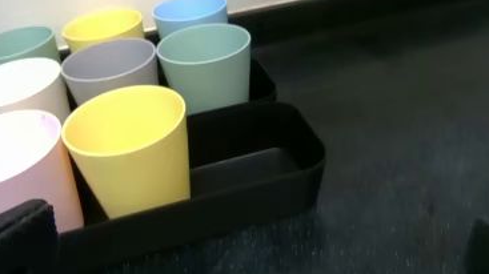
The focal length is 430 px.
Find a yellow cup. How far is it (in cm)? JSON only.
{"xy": [151, 180], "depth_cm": 24.9}
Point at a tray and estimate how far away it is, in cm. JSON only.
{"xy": [255, 145], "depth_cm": 34.9}
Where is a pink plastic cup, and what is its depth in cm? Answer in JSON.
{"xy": [0, 154], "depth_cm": 28.3}
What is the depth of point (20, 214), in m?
0.095
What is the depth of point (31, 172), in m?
0.238
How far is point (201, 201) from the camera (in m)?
0.263
